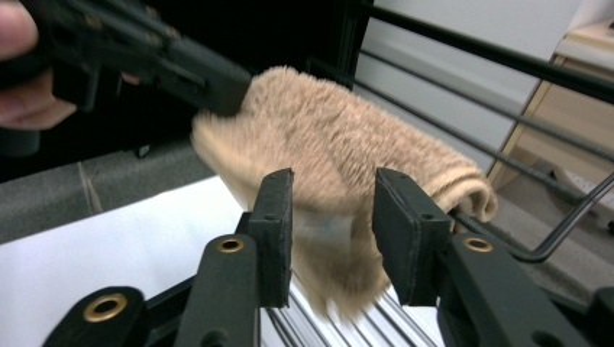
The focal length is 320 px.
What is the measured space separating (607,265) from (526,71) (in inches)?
35.97

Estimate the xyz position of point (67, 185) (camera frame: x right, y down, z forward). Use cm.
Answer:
(-103.4, 5.4, 135.0)

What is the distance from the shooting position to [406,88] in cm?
150.8

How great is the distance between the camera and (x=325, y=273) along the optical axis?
138 millimetres

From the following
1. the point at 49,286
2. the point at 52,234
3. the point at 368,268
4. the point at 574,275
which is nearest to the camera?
the point at 368,268

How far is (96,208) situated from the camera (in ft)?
4.161

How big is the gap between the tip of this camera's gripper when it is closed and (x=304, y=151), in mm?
40

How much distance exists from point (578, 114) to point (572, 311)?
1320 mm

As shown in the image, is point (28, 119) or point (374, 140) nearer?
point (374, 140)

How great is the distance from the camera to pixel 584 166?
3.532 feet

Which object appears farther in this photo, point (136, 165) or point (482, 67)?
point (136, 165)

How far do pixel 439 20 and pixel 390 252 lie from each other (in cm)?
140.0

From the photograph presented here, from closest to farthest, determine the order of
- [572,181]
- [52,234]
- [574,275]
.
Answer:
[52,234] → [574,275] → [572,181]

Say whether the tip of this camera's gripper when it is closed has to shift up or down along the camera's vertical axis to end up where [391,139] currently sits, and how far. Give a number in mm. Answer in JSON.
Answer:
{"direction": "up", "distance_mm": 22}

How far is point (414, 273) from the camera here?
77 mm

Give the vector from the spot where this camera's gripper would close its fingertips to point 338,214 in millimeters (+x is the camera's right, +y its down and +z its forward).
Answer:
(5, 11, 22)

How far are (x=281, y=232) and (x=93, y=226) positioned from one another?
1.485ft

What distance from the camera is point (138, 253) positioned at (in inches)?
15.55

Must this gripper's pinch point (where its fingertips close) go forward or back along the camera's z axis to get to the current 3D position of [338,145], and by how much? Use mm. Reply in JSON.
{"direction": "forward", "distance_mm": 31}

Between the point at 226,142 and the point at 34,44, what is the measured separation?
9.0 cm

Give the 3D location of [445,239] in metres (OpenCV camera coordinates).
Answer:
(0.033, 0.016, 0.074)

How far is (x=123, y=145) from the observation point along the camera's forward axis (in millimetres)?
1456

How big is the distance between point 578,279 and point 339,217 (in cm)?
144.9

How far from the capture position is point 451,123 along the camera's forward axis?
1387mm

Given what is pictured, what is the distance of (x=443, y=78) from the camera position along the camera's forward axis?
1.342 meters

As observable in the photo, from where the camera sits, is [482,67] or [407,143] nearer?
[407,143]

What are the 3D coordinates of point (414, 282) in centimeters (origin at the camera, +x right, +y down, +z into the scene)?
(2.7, 2.7, 7.8)
